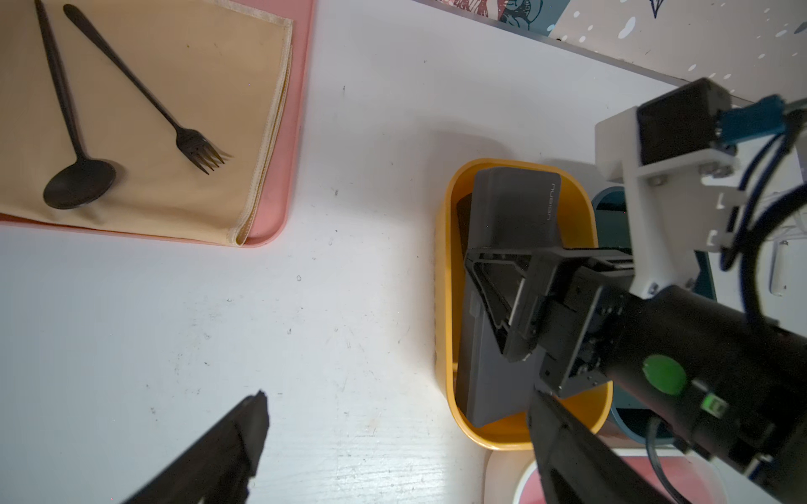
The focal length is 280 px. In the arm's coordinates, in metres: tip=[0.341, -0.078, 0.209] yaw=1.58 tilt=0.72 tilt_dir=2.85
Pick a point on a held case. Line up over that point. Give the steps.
Held case: pixel (516, 209)
Going straight down, the gripper lands at: (349, 343)
Gap right in the image ≈ 0.109 m
Gap up in the image ≈ 0.098 m
Image right, in the arm's axes = (cos(yaw), sin(yaw)) = (cos(1.58), sin(1.58)) = (-0.009, 1.000)
Image up, in the arm's axes = (-sin(yaw), cos(yaw)) = (-1.000, -0.009)
Move = gap right · image right + gap up · image up = 0.109 · (-0.009, 1.000) + 0.098 · (-1.000, -0.009) = (-0.099, 0.108) m
New position = tip + move = (0.341, -0.078) + (-0.099, 0.108) = (0.242, 0.030) m
Length of the move = √((-0.099)² + 0.108²) = 0.147 m
Already lined up (within 0.02 m)? 0.147 ≥ 0.02, so no
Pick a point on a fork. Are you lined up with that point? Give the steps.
Fork: pixel (196, 148)
Going straight down, the gripper lands at: (349, 343)
Gap right in the image ≈ -0.152 m
Gap up in the image ≈ 0.172 m
Image right, in the arm's axes = (cos(yaw), sin(yaw)) = (cos(1.58), sin(1.58)) = (-0.009, 1.000)
Image up, in the arm's axes = (-sin(yaw), cos(yaw)) = (-1.000, -0.009)
Move = gap right · image right + gap up · image up = -0.152 · (-0.009, 1.000) + 0.172 · (-1.000, -0.009) = (-0.171, -0.154) m
New position = tip + move = (0.341, -0.078) + (-0.171, -0.154) = (0.170, -0.232) m
Length of the move = √((-0.171)² + (-0.154)²) = 0.230 m
Lined up (within 0.02 m)? 0.230 ≥ 0.02, so no
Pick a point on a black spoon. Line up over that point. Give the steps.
Black spoon: pixel (77, 178)
Going straight down, the gripper lands at: (349, 343)
Gap right in the image ≈ -0.235 m
Gap up in the image ≈ 0.132 m
Image right, in the arm's axes = (cos(yaw), sin(yaw)) = (cos(1.58), sin(1.58)) = (-0.009, 1.000)
Image up, in the arm's axes = (-sin(yaw), cos(yaw)) = (-1.000, -0.009)
Move = gap right · image right + gap up · image up = -0.235 · (-0.009, 1.000) + 0.132 · (-1.000, -0.009) = (-0.130, -0.236) m
New position = tip + move = (0.341, -0.078) + (-0.130, -0.236) = (0.211, -0.314) m
Length of the move = √((-0.130)² + (-0.236)²) = 0.269 m
Already lined up (within 0.02 m)? 0.269 ≥ 0.02, so no
